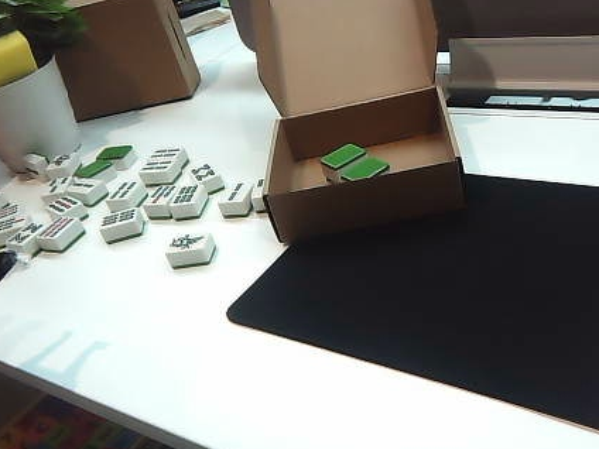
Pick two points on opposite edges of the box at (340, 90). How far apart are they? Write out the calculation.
True span ~ 19.7 cm
Edge pixels: (272, 99), (434, 80)
Span in pixels = sqrt((434 - 272)**2 + (99 - 80)**2) = 163 px
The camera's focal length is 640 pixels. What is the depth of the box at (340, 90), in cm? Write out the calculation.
Depth = focal length * true span / span in pixels = 640 * 19.7 / 163 = 77.3 cm
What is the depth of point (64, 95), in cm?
97.3
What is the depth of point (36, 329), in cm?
65.0
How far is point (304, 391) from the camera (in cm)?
50.9
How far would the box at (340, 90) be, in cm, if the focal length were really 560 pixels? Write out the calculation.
Depth = focal length * true span / span in pixels = 560 * 19.7 / 163 = 67.7 cm
